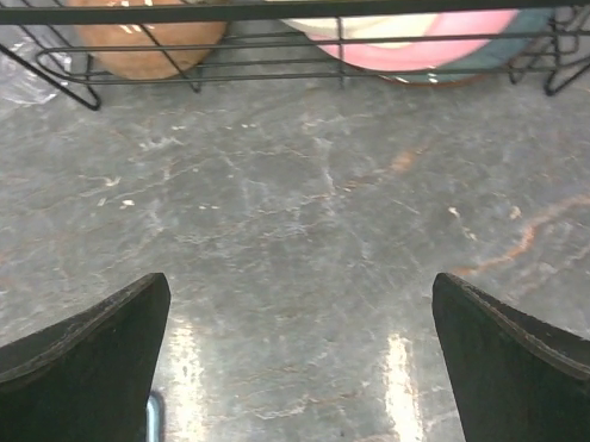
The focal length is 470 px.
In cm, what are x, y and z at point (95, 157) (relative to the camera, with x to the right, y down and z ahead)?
(-17.1, -5.4, 40.4)

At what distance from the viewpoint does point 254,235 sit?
37.9cm

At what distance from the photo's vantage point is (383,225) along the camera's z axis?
0.370 meters

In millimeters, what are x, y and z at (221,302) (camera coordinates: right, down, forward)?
(-58, 64, 372)

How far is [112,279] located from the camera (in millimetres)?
384

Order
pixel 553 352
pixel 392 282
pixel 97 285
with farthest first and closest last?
pixel 97 285 → pixel 392 282 → pixel 553 352

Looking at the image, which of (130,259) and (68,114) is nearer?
(130,259)

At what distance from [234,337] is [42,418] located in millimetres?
294

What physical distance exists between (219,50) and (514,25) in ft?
0.779

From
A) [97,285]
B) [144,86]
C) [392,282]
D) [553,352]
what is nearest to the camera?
[553,352]

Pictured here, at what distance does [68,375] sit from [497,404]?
0.087 metres

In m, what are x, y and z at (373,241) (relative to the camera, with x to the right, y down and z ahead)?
(0.062, 0.016, 0.369)

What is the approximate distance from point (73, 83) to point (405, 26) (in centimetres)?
29.2

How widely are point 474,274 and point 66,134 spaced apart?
0.364 m

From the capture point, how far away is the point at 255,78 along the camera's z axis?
38.2 cm

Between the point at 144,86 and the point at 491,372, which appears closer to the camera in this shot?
the point at 491,372

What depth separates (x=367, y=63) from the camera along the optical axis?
0.340 metres

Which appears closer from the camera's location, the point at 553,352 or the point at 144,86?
the point at 553,352

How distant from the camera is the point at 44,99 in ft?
1.373

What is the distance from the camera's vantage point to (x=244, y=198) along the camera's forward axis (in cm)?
38.5

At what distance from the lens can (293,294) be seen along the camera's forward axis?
0.368 m

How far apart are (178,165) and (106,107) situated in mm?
86

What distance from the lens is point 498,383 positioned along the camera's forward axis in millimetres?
98
